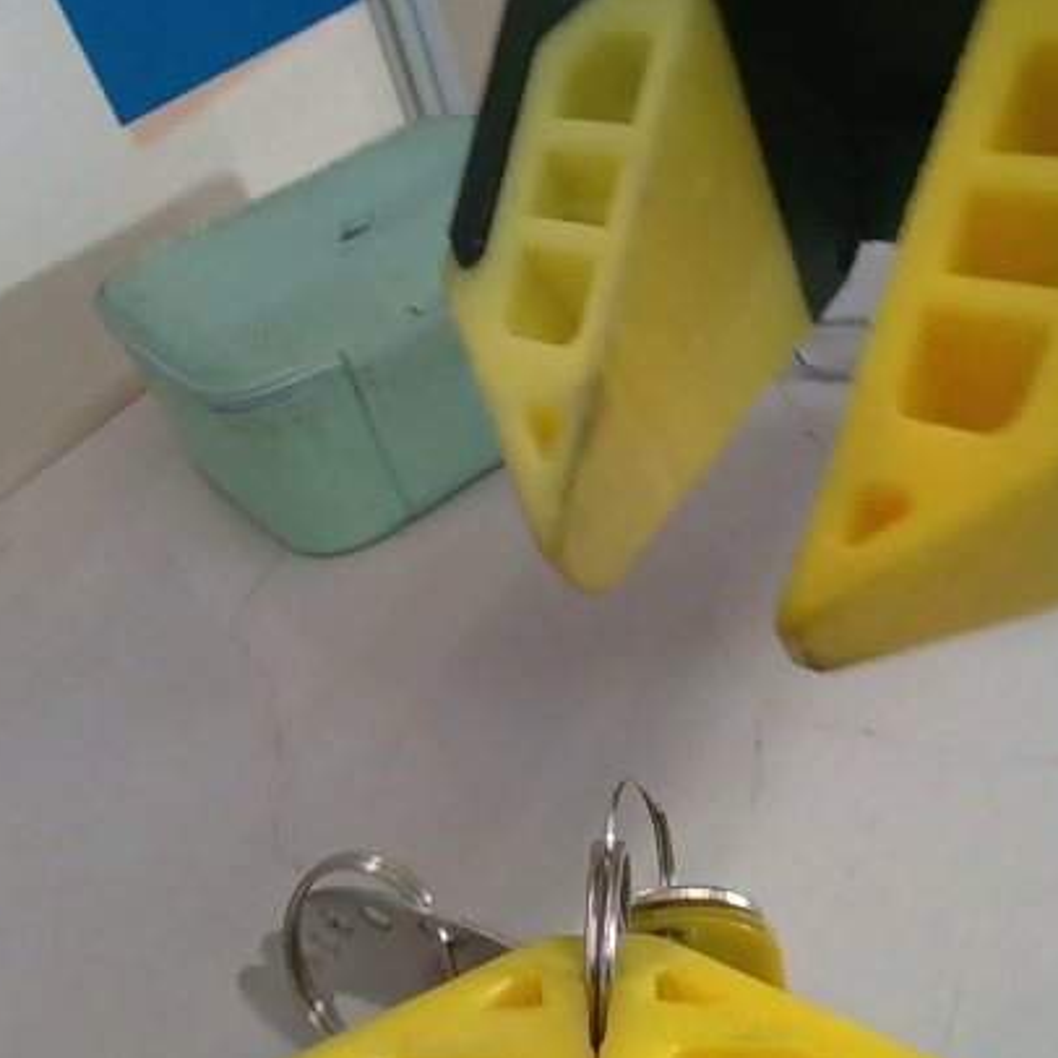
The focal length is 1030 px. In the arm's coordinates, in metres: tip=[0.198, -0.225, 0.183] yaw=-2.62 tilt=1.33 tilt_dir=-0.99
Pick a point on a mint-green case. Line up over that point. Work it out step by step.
Mint-green case: pixel (290, 334)
Spot straight below the gripper: (602, 995)
Error right in the image ≈ -0.148 m
Error up in the image ≈ 0.359 m
Image right, in the arm's axes = (cos(yaw), sin(yaw)) = (cos(-2.62), sin(-2.62)) = (-0.867, -0.498)
Image up, in the arm's axes = (-sin(yaw), cos(yaw)) = (0.498, -0.867)
Move = error right · image right + error up · image up = -0.148 · (-0.867, -0.498) + 0.359 · (0.498, -0.867) = (0.307, -0.238) m
Target = tip + move = (0.198, -0.225) + (0.307, -0.238) = (0.505, -0.463) m
Length of the move = √(0.307² + (-0.238)²) = 0.388 m
Already lined up (within 0.02 m)? 0.388 ≥ 0.02, so no
